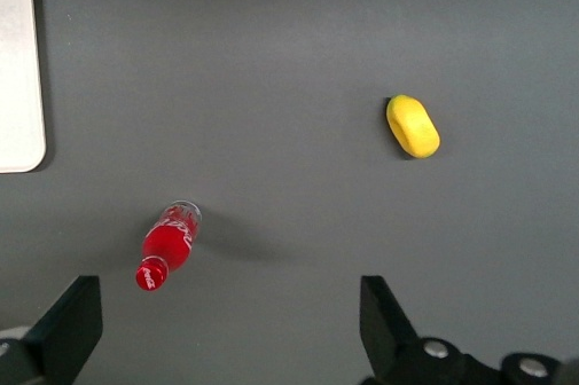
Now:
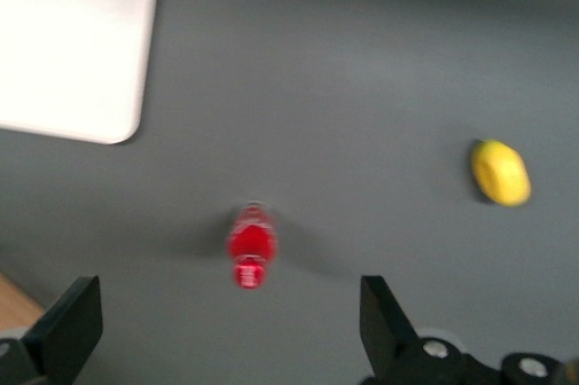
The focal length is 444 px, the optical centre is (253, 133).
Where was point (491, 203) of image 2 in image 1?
[408, 158]
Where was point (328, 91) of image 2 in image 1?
[226, 78]
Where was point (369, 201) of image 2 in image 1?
[290, 178]
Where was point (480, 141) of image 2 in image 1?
[387, 98]
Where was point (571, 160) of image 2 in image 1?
[482, 100]
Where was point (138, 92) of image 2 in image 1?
[39, 116]
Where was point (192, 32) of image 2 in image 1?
[79, 47]
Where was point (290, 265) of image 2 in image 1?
[226, 257]
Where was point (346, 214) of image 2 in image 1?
[271, 196]
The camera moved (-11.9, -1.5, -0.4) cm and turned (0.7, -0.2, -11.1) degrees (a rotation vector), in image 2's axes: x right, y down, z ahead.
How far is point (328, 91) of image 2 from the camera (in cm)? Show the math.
Match in image 1: (226, 78)
Lens distortion: small
Without the rotation = (226, 78) rotated by (-0.7, 0.2, 11.1) degrees = (238, 79)
Shift in x = 238 − 328 = -90 px
Pixels from centre = 238 − 253 = -15 px
Depth = (focal length × move right − pixels from centre × move ahead) ÷ shift = (444 × (-11.9) − (-15) × (-0.4)) ÷ (-90) = (-5283.6 − 6) ÷ (-90) = -5289.6 ÷ (-90) = 58.8 cm
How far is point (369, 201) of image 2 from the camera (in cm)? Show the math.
Match in image 1: (290, 178)
Lens distortion: small
Without the rotation = (290, 178) rotated by (-0.7, 0.2, 11.1) degrees = (282, 190)
Shift in x = 282 − 369 = -87 px
Pixels from centre = 282 − 253 = 29 px
Depth = (focal length × move right − pixels from centre × move ahead) ÷ shift = (444 × (-11.9) − 29 × (-0.4)) ÷ (-87) = (-5283.6 − (-11.6)) ÷ (-87) = -5272 ÷ (-87) = 60.6 cm
